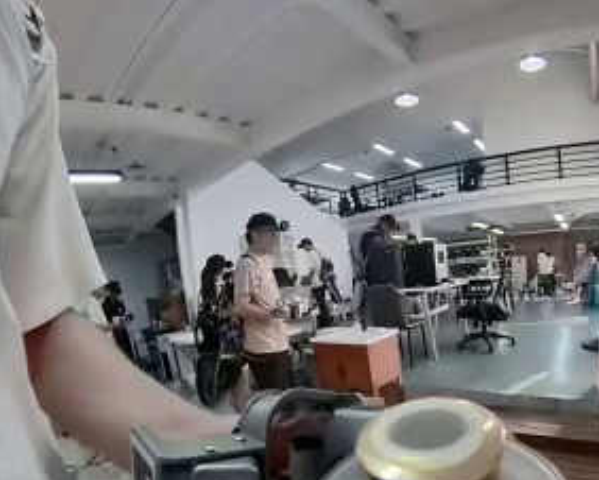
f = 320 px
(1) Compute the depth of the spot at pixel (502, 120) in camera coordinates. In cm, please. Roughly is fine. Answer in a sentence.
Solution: The spot at pixel (502, 120) is at a depth of 564 cm.
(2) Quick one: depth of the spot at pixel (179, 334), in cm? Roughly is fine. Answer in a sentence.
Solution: The spot at pixel (179, 334) appears at a camera distance of 450 cm.
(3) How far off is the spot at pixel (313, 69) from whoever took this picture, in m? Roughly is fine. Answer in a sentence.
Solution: Looking through the camera, the spot at pixel (313, 69) is about 2.72 m away.
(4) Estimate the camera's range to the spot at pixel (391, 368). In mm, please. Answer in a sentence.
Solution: The distance between the lens and the spot at pixel (391, 368) is 2289 mm.
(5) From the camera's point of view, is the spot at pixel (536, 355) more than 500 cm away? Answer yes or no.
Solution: No
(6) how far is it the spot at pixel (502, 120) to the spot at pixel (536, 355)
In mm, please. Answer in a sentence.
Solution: A straight line from the spot at pixel (502, 120) to the spot at pixel (536, 355) would be 5140 mm long.
